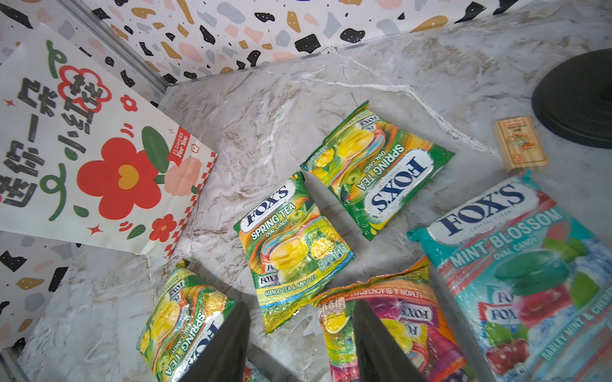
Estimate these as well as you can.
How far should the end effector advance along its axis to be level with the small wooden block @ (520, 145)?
Close to 16.2 cm.
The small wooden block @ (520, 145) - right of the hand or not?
yep
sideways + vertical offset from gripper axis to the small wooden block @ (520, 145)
Move 23.9 cm to the right and 2.3 cm up.
